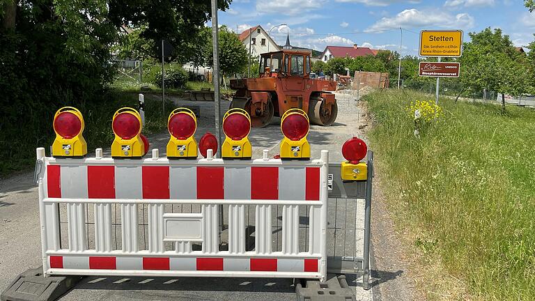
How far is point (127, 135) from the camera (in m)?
3.60
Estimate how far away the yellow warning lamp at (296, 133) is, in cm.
357.0
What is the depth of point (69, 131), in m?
3.59
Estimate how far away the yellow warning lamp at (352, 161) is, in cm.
371.7
